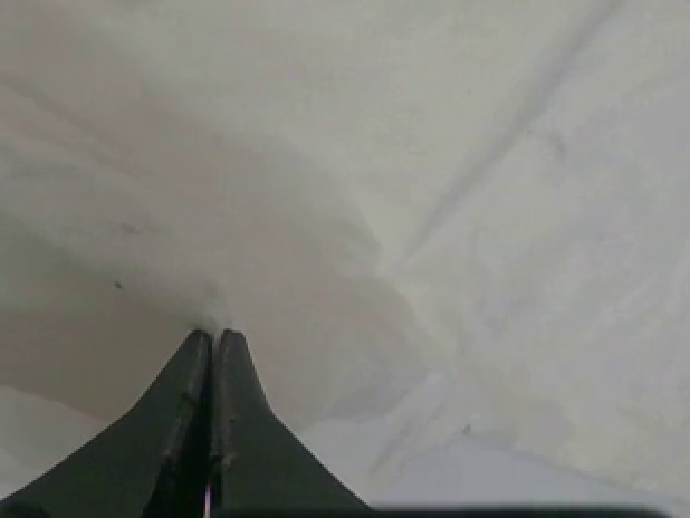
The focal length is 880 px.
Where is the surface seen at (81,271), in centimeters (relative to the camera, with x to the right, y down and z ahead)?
(-7.3, 0.3, 23.5)

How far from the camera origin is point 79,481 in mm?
82

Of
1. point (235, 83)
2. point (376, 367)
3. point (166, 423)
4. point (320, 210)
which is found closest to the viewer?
point (166, 423)

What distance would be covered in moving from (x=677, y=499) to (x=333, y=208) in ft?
0.72

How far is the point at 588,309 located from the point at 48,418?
19.1 cm

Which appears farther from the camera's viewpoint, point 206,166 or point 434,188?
point 434,188

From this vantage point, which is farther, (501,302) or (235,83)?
(501,302)

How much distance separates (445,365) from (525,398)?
0.04 m

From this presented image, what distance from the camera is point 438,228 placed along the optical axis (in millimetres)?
281

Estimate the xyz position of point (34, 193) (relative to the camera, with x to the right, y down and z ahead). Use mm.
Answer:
(-81, -17, 222)

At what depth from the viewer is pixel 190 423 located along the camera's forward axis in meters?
0.10

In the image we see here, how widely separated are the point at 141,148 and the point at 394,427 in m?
0.13

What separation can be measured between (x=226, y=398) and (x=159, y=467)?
0.02m

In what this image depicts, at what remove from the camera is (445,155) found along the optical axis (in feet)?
0.89

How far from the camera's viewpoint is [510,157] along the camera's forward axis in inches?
11.24

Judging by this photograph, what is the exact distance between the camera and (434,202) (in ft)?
0.91

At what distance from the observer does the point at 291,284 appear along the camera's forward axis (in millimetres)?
268

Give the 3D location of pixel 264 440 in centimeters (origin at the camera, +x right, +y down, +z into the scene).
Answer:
(-0.9, 2.0, 9.6)

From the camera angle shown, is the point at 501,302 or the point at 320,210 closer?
the point at 320,210

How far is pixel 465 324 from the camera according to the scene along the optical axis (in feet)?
0.99

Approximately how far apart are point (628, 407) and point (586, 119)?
12.1cm

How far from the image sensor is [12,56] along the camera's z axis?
8.37 inches

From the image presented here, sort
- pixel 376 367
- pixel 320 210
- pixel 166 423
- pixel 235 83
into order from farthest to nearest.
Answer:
pixel 376 367 > pixel 320 210 > pixel 235 83 > pixel 166 423
